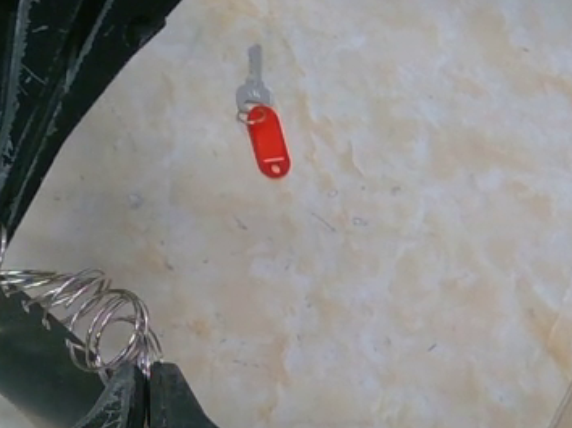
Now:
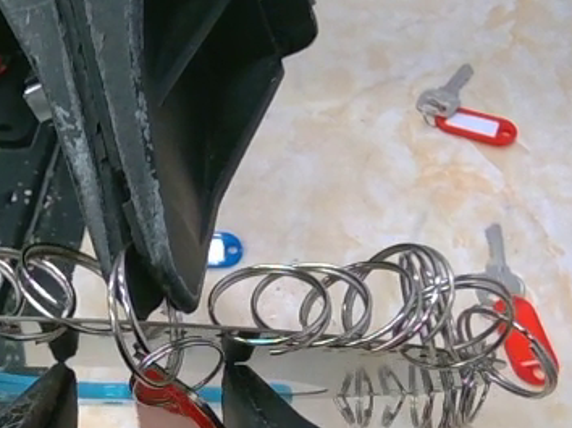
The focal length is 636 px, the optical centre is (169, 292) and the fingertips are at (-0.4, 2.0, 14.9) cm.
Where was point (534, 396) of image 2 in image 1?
[270, 184]
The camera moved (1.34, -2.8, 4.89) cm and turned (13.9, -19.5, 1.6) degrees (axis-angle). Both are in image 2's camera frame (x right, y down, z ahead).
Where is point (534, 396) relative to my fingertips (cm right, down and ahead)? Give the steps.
Same point in image 1: (270, 184)
Lens distortion: small
Corrected for the turn = (270, 184) rotated by (-13.9, 19.5, -1.6) degrees = (511, 331)
Disparity in y = 331 - 396 = -65 px
Pixels from centre = 331 - 292 = 39 px
Depth = (focal length * move down - pixels from centre * move ahead) / disparity = (636 * (-2.8) - 39 * 4.89) / (-65) = (-1780.8 - 190.71) / (-65) = -1971.51 / (-65) = 30.3 cm
Right of the camera ~ 17.6 cm
Down from the camera ~ 5.0 cm
Offset = (right, down, depth) - fingertips = (17.6, 5.0, 30.3) - (-0.4, 2.0, 14.9) = (18.0, 3.0, 15.4) cm
Would closing now pinch that exact spot? no
